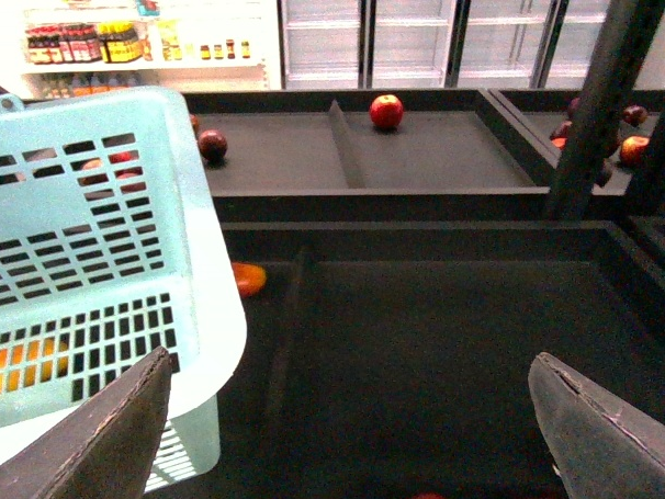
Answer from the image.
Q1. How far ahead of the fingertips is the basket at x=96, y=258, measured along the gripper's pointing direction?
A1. approx. 11.2in

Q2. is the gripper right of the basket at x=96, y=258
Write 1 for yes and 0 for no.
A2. 1

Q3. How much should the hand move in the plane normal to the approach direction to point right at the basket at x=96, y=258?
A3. left 8.5in and down 5.1in

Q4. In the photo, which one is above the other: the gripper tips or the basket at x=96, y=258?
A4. the basket at x=96, y=258

